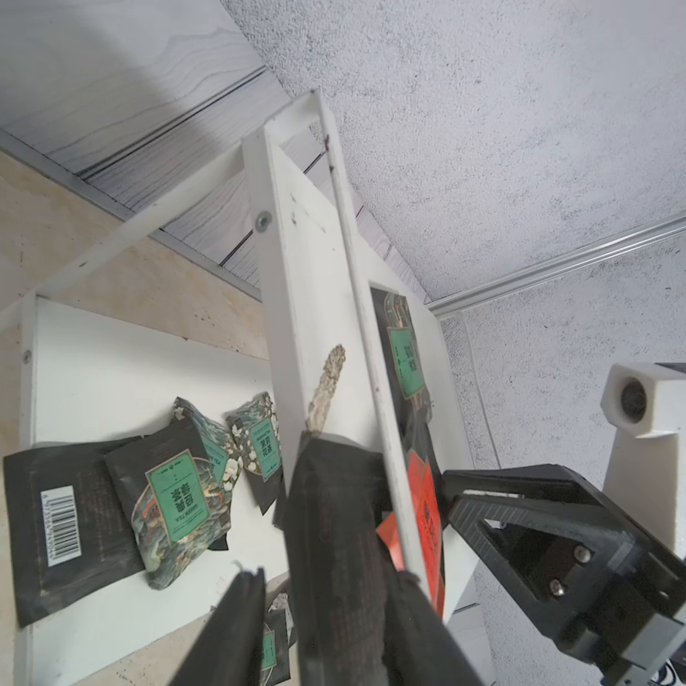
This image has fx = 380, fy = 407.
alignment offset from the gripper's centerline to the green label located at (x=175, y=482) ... 93 millimetres left, 96 millimetres down
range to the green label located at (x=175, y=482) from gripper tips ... 190 millimetres
